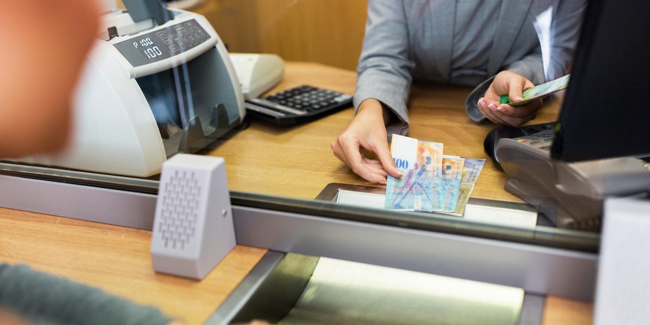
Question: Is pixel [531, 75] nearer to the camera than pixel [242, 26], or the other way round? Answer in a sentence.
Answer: From the camera's viewpoint, the closer of pixel [242, 26] and pixel [531, 75] is pixel [531, 75].

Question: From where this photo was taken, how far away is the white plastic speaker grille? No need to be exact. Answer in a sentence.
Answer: The picture puts the white plastic speaker grille at a depth of 815 mm.

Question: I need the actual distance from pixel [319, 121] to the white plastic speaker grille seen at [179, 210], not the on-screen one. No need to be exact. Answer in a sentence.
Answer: The white plastic speaker grille seen at [179, 210] lies at a distance from pixel [319, 121] of about 363 mm.

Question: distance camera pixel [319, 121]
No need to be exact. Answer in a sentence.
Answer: The camera sees pixel [319, 121] at a depth of 1113 mm.

